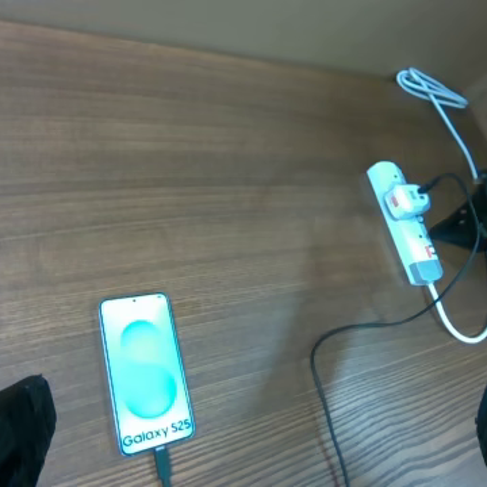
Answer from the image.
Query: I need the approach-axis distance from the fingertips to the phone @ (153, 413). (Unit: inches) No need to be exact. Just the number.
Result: 9
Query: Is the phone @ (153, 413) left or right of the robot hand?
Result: left
